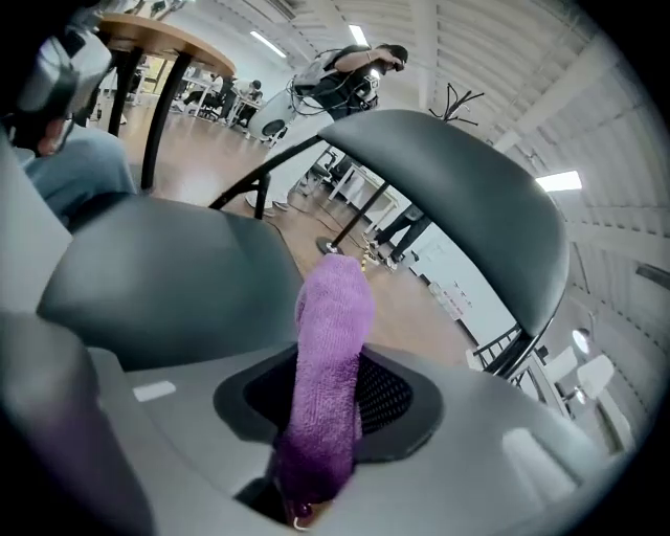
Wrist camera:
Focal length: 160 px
A string stretched from the spot at pixel column 393, row 265 to the spot at pixel column 431, row 144 would measure 2135 millimeters.
Comparing how far the spot at pixel column 393, row 265 and the spot at pixel column 190, row 318 are from the camera, the farther is the spot at pixel column 393, row 265.
The estimated depth of the spot at pixel column 347, row 199 from the camera is 3351 millimeters.
Straight-line distance, the spot at pixel column 190, row 318 to the spot at pixel column 428, row 350: 1678 millimeters.
